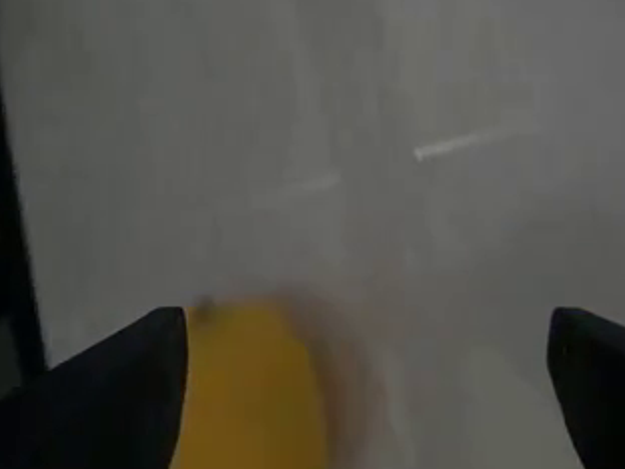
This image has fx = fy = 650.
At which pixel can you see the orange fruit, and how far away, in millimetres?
[245, 423], 177 millimeters
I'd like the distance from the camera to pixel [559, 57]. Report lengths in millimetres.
~195 millimeters
